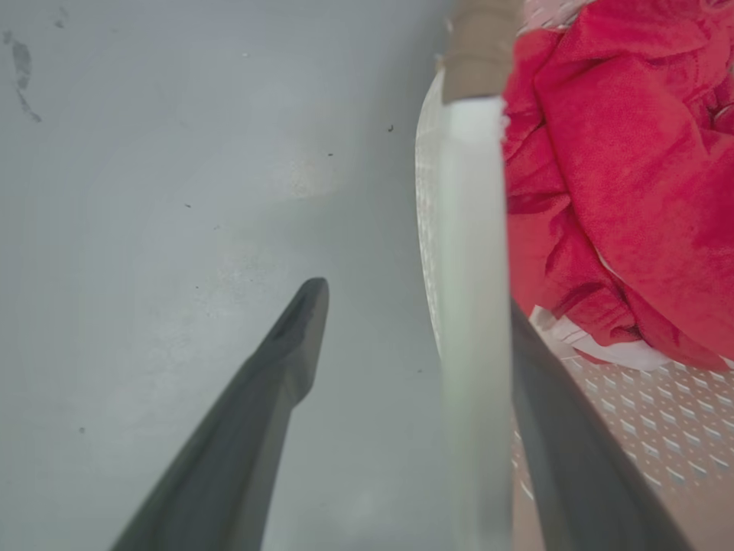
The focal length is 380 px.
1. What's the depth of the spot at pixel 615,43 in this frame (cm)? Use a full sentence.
The spot at pixel 615,43 is at a depth of 15.8 cm.
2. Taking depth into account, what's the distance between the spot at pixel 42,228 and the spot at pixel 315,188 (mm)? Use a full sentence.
The direct distance between the spot at pixel 42,228 and the spot at pixel 315,188 works out to 147 mm.
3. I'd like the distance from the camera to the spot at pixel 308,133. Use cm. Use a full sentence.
The spot at pixel 308,133 has a depth from the camera of 20.0 cm.
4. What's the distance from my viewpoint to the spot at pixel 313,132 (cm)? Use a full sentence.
From where the picture was taken, the spot at pixel 313,132 is about 20.0 cm away.
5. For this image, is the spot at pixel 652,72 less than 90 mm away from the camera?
no
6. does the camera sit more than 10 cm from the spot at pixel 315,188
yes
